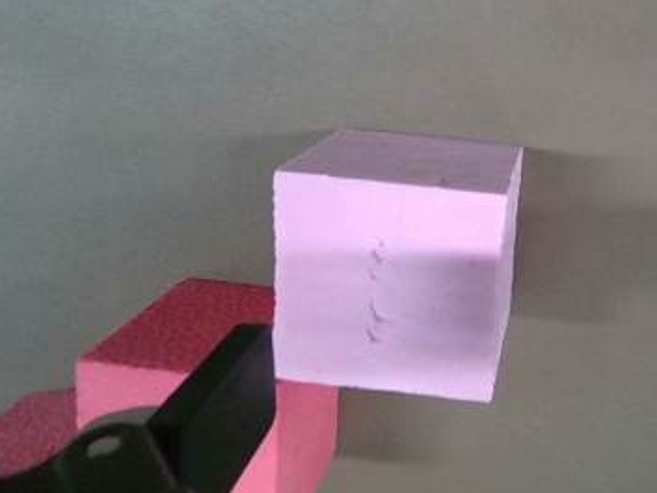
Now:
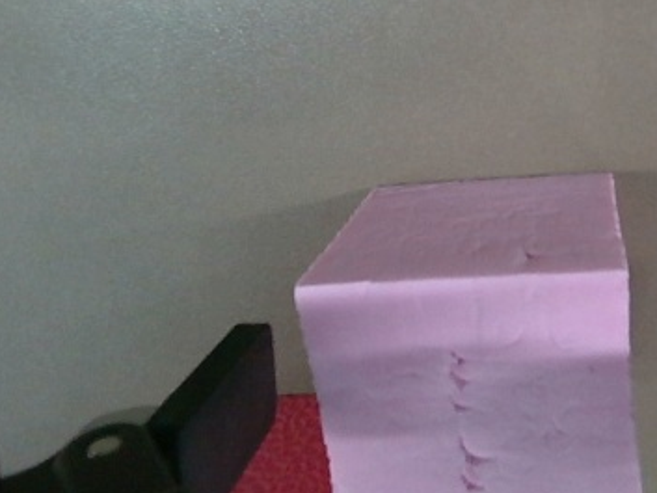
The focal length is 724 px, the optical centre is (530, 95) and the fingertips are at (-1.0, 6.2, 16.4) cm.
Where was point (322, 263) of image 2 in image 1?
[296, 162]
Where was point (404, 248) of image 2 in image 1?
[357, 163]
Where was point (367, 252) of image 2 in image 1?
[329, 161]
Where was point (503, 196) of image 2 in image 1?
[437, 147]
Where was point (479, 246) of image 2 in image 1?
[410, 170]
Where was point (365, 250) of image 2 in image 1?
[328, 160]
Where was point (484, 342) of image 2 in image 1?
[401, 233]
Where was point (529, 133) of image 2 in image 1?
[466, 106]
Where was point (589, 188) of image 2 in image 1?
[502, 152]
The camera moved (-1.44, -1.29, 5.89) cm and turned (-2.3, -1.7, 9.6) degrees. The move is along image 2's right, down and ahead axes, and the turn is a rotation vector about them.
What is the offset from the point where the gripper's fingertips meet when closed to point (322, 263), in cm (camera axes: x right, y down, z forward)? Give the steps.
In image 1: (296, 162)
Lens distortion: small
Without the rotation = (296, 162) rotated by (2.3, 1.7, -9.6) degrees = (332, 168)
Parallax in y = 168 − 263 = -95 px
Pixels from centre = 168 − 95 = 73 px
Depth = (focal length × move down − pixels from centre × move ahead) / parallax = (724 × (-1.29) − 73 × 5.89) / (-95) = (-933.96 − 429.97) / (-95) = -1363.93 / (-95) = 14.4 cm
Right of the camera = (x − centre x) × depth / focal length = (322 − 530) × 14.4 / 724 = -4.1 cm
Down from the camera = (y − centre y) × depth / focal length = (263 − 95) × 14.4 / 724 = 3.3 cm
Offset = (right, down, depth) − fingertips = (-4.1, 3.3, 14.4) − (-1.0, 6.2, 16.4) = (-3.1, -2.9, -2.0) cm
Is that point where the fingertips would close? no
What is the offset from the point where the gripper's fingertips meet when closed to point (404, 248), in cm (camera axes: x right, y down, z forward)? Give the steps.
In image 1: (357, 163)
Lens distortion: small
Without the rotation = (357, 163) rotated by (2.3, 1.7, -9.6) degrees = (391, 159)
Parallax in y = 159 − 248 = -89 px
Pixels from centre = 159 − 95 = 64 px
Depth = (focal length × move down − pixels from centre × move ahead) / parallax = (724 × (-1.29) − 64 × 5.89) / (-89) = (-933.96 − 376.96) / (-89) = -1310.92 / (-89) = 14.7 cm
Right of the camera = (x − centre x) × depth / focal length = (404 − 530) × 14.7 / 724 = -2.6 cm
Down from the camera = (y − centre y) × depth / focal length = (248 − 95) × 14.7 / 724 = 3.1 cm
Offset = (right, down, depth) − fingertips = (-2.6, 3.1, 14.7) − (-1.0, 6.2, 16.4) = (-1.6, -3.1, -1.7) cm
Is that point where the fingertips would close? no
